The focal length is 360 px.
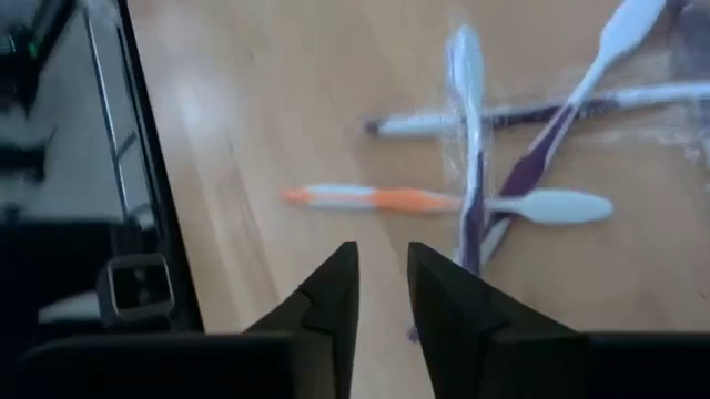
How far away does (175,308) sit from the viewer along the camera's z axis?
29.3 cm

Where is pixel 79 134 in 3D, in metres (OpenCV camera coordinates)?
(-0.326, -0.074, 0.425)

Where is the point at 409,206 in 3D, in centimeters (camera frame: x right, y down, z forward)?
(3.1, 0.5, 19.3)

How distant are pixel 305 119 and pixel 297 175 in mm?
39

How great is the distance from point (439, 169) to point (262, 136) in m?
0.140

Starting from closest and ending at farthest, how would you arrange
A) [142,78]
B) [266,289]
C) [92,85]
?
[266,289] → [142,78] → [92,85]

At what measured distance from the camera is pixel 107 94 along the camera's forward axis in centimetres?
41.2

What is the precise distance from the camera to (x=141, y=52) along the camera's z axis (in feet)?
1.258

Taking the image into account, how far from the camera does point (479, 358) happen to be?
0.201 feet

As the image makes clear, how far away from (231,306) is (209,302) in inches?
1.10

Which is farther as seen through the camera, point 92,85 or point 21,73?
point 21,73

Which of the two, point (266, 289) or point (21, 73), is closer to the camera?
point (266, 289)

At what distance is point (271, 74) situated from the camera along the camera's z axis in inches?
10.44

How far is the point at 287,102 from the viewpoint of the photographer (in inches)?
10.00

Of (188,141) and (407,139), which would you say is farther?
(188,141)

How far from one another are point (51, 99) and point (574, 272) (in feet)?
2.019

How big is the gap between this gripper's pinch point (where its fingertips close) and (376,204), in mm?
97

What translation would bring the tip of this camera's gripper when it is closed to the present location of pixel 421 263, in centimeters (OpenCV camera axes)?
(0.7, -0.2, -1.9)

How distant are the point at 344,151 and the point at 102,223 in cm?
27.4

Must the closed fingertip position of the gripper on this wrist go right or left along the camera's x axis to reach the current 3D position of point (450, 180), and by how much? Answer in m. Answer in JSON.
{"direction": "right", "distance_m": 0.040}

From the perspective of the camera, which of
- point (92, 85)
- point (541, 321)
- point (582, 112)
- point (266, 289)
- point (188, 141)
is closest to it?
point (541, 321)

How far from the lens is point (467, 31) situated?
0.185m

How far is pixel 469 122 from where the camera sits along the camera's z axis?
0.181 m

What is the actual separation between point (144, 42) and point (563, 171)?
1.359ft

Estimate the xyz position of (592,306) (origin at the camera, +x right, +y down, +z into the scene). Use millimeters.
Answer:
(100, 46, 148)

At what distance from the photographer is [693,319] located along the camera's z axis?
0.132 metres

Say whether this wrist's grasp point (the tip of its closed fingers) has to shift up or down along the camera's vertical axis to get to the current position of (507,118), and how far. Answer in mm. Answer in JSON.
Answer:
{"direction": "up", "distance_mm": 56}
